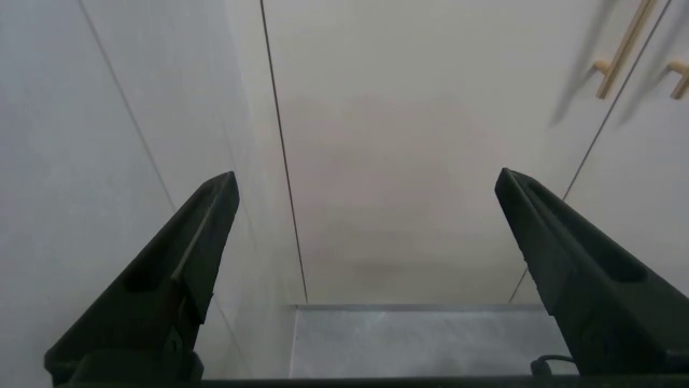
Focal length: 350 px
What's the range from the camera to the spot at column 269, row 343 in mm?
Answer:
559 millimetres
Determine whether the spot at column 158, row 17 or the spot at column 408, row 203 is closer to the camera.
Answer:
the spot at column 158, row 17
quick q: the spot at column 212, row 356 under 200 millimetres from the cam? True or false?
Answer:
false
